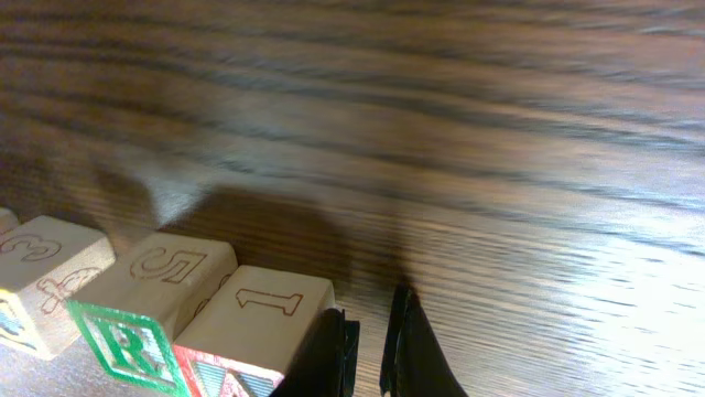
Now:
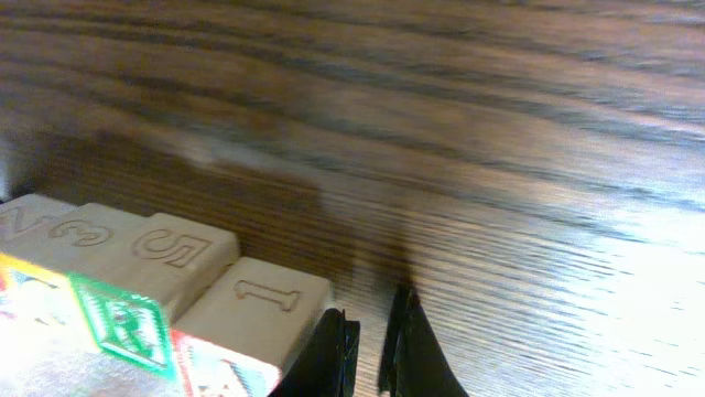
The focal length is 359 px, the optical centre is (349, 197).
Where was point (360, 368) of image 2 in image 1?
hidden
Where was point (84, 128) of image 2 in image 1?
[23, 144]
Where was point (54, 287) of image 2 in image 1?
out of view
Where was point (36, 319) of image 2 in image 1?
out of view
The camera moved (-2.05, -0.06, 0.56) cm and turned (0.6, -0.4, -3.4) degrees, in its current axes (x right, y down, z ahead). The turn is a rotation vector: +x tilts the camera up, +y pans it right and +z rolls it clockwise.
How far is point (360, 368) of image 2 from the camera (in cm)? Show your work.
Match in image 1: hidden, so can't triangulate
Estimated depth ≈ 11.4 cm
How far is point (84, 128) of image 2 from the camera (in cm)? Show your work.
Match in image 1: (23, 144)
Lens distortion: small
With the camera's turn undone = (23, 144) rotated by (-0.6, 0.4, 3.4) degrees = (32, 129)
Disparity in x = 32 − 84 = -52 px
Pixels from centre = 32 − 349 = -317 px
Depth = (focal length × move right − pixels from centre × move ahead) / disparity = (359 × (-2.05) − (-317) × 0.56) / (-52) = (-735.95 − (-177.52)) / (-52) = -558.43 / (-52) = 10.7 cm
